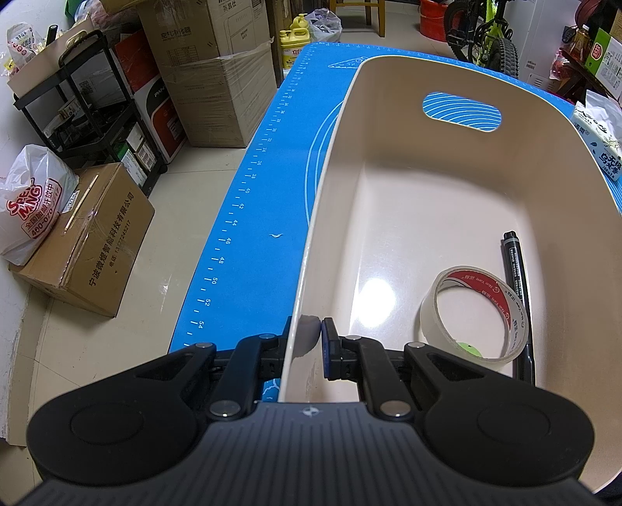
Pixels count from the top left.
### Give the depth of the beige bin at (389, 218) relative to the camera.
about 25.3 cm

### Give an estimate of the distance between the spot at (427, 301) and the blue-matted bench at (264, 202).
about 17.0 cm

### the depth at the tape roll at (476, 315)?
about 20.5 cm

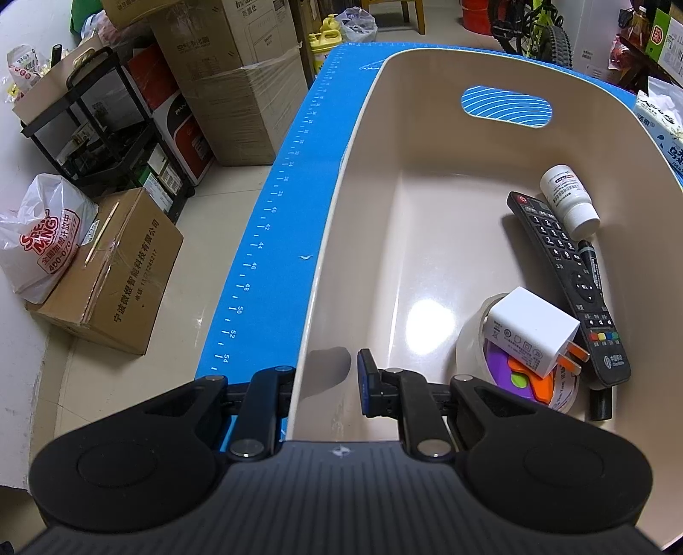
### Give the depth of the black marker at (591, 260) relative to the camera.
about 19.6 cm

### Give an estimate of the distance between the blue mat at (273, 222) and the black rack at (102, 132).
about 66.6 cm

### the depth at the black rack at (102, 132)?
about 54.8 cm

